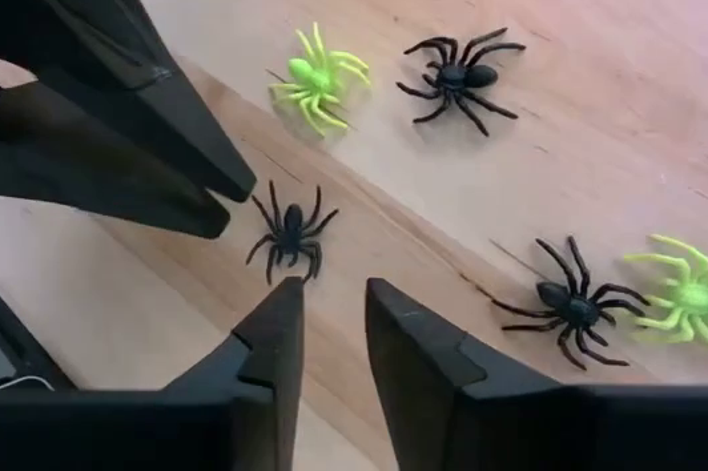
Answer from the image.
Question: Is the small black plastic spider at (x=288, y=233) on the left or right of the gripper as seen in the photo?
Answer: My answer: left.

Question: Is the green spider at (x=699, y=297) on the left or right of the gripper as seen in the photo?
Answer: My answer: right.

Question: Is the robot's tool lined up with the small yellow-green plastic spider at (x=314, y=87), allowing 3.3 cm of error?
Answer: No

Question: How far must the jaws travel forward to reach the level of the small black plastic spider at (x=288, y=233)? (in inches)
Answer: Still 1.5 in.

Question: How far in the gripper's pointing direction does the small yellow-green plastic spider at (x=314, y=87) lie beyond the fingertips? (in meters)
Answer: 0.045 m more.

